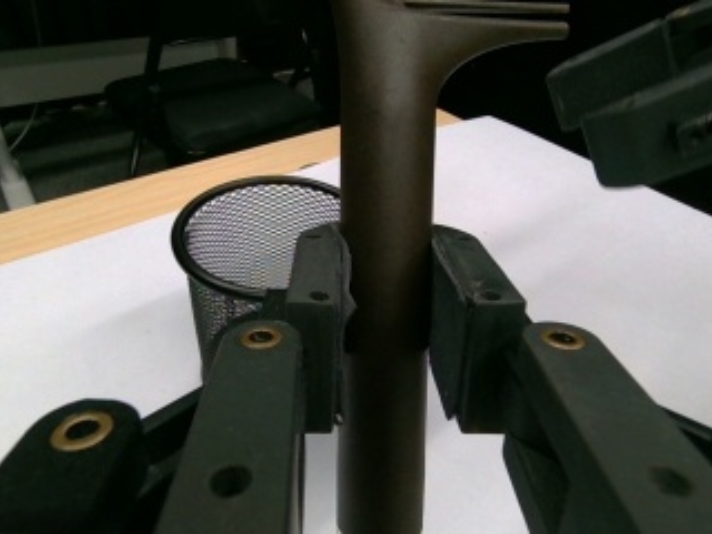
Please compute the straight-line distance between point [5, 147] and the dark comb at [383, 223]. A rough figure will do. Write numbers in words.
One hundred sixty-seven centimetres
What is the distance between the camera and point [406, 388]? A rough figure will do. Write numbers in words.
Nine centimetres
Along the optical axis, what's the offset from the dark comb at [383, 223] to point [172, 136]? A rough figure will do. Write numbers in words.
Eighty-seven centimetres
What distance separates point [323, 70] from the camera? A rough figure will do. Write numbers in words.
One hundred twenty-four centimetres
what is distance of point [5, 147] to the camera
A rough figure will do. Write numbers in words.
One hundred thirty-seven centimetres
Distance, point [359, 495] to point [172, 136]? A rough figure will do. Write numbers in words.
Ninety-nine centimetres
